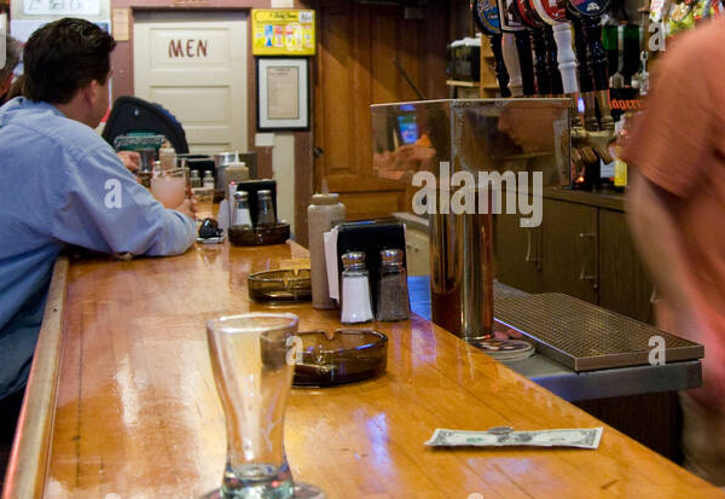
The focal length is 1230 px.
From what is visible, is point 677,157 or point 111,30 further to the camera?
point 111,30

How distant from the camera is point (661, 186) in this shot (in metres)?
2.33

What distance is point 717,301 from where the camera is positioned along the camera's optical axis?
7.48ft

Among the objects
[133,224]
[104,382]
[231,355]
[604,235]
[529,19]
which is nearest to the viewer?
[231,355]

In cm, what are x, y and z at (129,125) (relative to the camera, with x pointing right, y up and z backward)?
(-128, 69, -700)

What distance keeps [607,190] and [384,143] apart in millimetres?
2825

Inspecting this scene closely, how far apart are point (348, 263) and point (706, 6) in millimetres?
2541

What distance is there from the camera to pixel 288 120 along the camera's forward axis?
836cm

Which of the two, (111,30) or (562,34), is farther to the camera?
(111,30)

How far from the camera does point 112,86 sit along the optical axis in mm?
8119

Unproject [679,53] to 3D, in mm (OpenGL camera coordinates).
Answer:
(614, 379, -2344)

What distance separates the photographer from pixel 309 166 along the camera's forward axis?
8.44m

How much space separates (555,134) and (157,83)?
6142 millimetres

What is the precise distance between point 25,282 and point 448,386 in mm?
1747

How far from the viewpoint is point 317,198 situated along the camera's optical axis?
273cm

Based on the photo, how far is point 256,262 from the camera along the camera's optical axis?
3638 millimetres

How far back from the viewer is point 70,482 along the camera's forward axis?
1507mm

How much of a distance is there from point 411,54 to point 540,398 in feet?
22.3

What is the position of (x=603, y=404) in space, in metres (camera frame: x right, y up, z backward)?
(0.59, -0.38, -2.98)

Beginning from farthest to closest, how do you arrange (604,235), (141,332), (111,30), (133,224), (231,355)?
(111,30), (604,235), (133,224), (141,332), (231,355)

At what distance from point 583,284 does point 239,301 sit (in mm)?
2700

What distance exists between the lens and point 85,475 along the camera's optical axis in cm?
154

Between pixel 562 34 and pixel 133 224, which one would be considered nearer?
pixel 562 34
